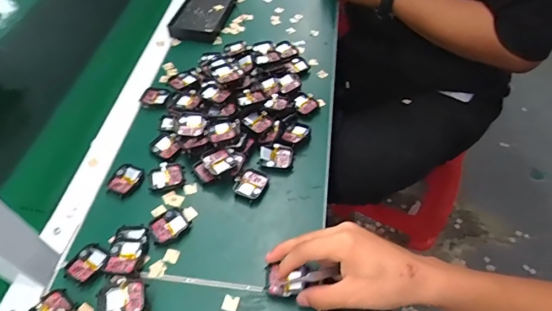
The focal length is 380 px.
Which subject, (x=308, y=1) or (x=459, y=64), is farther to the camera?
(x=308, y=1)

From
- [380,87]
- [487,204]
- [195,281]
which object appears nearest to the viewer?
[195,281]

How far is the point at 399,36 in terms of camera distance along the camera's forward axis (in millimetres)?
738

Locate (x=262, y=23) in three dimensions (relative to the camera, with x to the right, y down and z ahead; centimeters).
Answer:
(-2.6, -25.5, 73.8)

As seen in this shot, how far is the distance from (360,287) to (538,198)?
133.7cm

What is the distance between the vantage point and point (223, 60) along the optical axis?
23.99 inches

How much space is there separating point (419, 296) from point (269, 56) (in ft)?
1.357

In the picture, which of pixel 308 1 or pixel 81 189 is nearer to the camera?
pixel 81 189

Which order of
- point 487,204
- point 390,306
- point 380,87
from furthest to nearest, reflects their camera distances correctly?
point 487,204 → point 380,87 → point 390,306

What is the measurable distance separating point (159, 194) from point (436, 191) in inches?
43.06

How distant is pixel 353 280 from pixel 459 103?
0.544 m

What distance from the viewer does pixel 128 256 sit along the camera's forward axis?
1.400 feet

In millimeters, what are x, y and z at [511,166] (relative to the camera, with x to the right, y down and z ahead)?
(859, 39, 1388)

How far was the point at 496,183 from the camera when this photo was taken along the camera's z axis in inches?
53.28

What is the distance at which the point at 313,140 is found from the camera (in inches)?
21.40

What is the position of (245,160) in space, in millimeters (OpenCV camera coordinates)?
(-40, 7, 513)

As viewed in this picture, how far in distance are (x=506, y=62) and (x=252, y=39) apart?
0.434 m

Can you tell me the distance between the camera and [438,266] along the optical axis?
1.230 feet

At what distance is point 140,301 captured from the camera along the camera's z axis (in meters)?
0.387

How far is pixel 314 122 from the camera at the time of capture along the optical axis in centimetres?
56.3

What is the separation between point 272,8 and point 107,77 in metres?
0.443

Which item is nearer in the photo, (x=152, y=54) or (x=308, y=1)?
(x=152, y=54)

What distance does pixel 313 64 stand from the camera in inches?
25.69
